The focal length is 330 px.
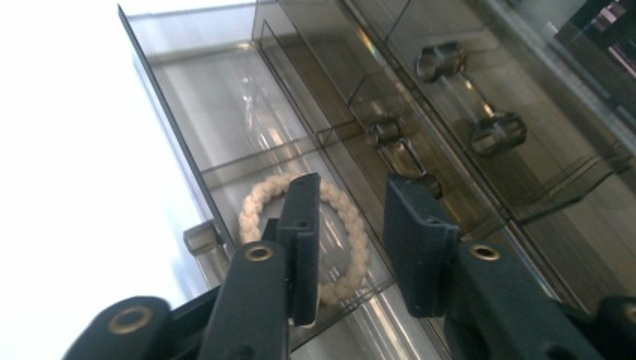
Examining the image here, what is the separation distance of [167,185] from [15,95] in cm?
7.2

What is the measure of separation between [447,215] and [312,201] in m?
0.032

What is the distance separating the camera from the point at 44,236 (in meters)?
0.115

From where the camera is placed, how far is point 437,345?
13.9 cm

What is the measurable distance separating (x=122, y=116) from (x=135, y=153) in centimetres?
2.1

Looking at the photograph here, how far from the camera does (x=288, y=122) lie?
0.170 meters

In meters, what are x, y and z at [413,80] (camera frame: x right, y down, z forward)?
(0.030, -0.032, 0.104)

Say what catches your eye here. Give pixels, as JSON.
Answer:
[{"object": "cream beaded bracelet", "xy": [263, 197]}]

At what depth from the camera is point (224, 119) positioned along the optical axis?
16.0 centimetres

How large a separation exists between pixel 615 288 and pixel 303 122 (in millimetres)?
134

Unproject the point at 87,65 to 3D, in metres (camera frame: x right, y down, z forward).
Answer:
(-0.108, -0.054, 0.152)

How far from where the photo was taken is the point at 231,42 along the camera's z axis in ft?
0.572

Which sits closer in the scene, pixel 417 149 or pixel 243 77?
pixel 417 149

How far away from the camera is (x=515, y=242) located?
0.094 meters

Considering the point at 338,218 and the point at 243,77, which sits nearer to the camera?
the point at 338,218

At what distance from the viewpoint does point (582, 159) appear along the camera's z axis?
0.241 ft

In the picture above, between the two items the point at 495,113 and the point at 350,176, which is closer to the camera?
the point at 495,113

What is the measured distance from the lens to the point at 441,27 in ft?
0.301
